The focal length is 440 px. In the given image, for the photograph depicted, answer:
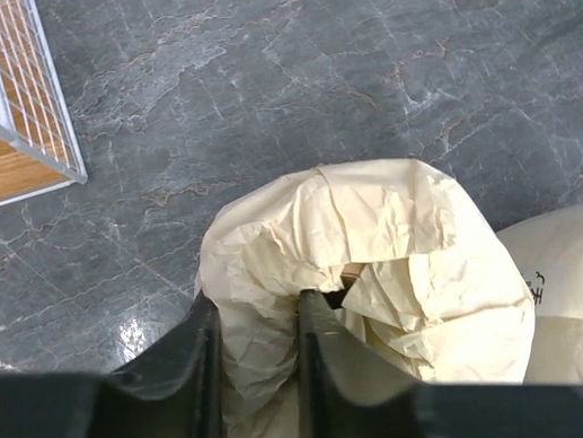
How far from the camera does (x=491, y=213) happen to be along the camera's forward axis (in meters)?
0.26

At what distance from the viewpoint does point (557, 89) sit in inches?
10.98

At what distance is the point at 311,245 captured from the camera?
0.396 feet

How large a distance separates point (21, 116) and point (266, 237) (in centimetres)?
17.5

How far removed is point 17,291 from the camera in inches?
8.73

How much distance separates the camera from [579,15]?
11.28 inches

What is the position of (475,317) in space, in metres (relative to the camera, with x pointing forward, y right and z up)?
(0.130, 0.053, -0.029)

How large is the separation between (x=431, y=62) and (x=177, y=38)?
0.487 ft

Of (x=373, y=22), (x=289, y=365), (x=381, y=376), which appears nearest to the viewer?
(x=381, y=376)

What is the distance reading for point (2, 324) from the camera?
8.62 inches

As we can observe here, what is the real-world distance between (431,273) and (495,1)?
0.23m

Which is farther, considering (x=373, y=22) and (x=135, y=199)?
(x=373, y=22)

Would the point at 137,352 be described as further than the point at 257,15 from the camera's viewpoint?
No

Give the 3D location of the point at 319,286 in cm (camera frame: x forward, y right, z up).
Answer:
(12.6, 0.8, -1.9)

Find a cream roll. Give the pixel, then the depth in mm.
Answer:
[388,260], 129 mm

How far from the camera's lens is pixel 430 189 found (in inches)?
5.08

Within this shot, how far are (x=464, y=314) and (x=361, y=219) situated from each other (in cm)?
4.2

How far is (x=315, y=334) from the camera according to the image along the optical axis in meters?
0.10
